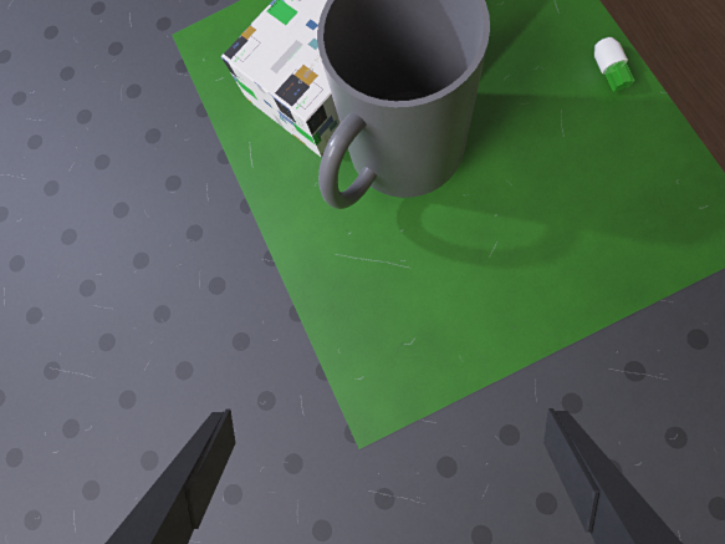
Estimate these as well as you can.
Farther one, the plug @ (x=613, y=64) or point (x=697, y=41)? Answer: point (x=697, y=41)
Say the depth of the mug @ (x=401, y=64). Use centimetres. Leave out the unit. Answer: 30
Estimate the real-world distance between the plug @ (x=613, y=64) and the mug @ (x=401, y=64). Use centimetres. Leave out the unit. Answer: 14
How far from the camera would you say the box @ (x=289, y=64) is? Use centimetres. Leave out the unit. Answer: 29
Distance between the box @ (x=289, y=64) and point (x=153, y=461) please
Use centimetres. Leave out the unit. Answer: 26
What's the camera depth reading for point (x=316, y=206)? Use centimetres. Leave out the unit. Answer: 32
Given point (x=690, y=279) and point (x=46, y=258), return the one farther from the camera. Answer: point (x=46, y=258)
